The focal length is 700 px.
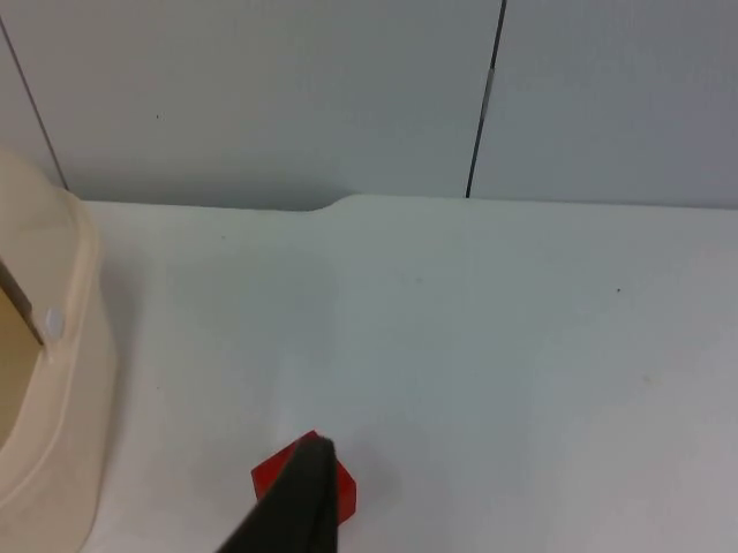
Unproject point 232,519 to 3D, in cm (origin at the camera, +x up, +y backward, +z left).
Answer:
(-15.0, -47.6, 9.1)

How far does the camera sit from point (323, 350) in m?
0.57

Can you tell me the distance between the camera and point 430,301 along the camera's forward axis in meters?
0.60

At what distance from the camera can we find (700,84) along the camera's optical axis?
22.40 inches

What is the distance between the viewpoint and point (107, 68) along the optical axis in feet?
1.90

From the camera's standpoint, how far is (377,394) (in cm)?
53.9

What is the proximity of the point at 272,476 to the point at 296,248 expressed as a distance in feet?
0.82

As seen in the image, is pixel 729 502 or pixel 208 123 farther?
pixel 208 123

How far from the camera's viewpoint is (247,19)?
53.8 cm

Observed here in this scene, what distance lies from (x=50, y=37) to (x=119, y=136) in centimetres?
10.3

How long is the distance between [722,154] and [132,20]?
50.8cm

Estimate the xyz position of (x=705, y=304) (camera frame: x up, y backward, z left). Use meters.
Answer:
(-0.007, -0.603, -0.287)

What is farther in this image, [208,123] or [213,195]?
[213,195]

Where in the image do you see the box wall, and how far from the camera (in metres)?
(51,380), 0.388 metres

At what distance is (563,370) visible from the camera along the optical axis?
0.56 meters

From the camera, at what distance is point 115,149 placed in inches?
25.58

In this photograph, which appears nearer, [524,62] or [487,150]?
[524,62]

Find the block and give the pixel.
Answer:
(346, 493)

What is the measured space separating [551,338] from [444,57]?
24.2 centimetres
